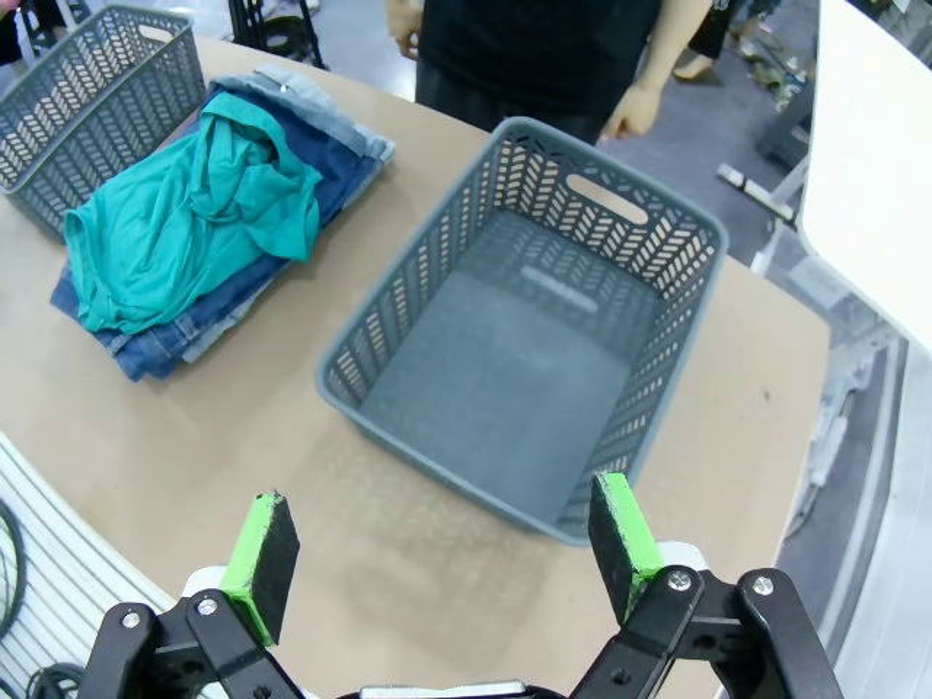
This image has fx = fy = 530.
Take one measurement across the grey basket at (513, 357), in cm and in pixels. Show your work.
Physical span ≈ 22.1 cm
Edge pixels: (405, 248), (668, 400)
Apparent span = √((668 - 405)² + (400 - 248)²) = 304 px
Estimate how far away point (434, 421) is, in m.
0.463
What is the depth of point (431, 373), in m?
0.479
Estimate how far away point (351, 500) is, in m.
0.437
